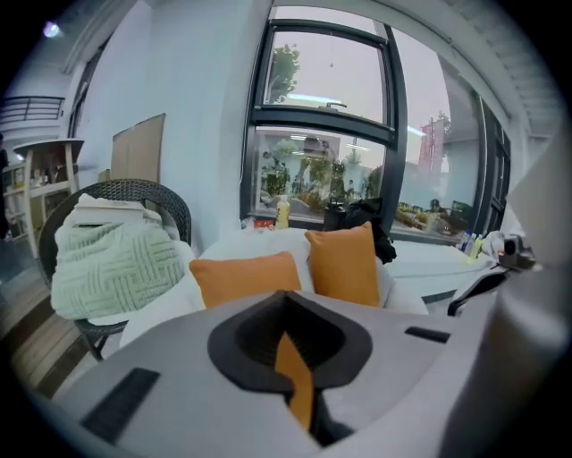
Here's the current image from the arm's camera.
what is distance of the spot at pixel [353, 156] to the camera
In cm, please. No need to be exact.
77 cm
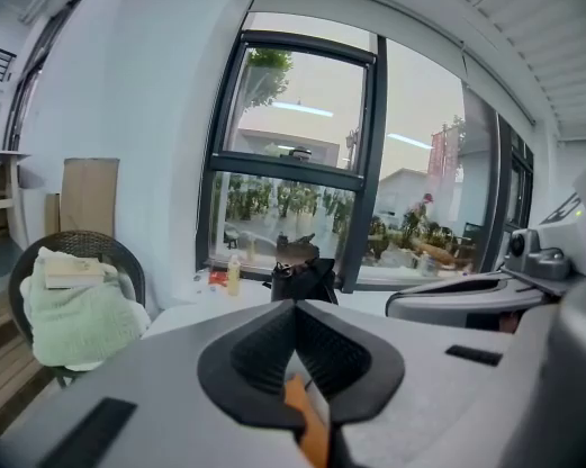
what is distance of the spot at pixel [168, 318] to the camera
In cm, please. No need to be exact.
45 cm
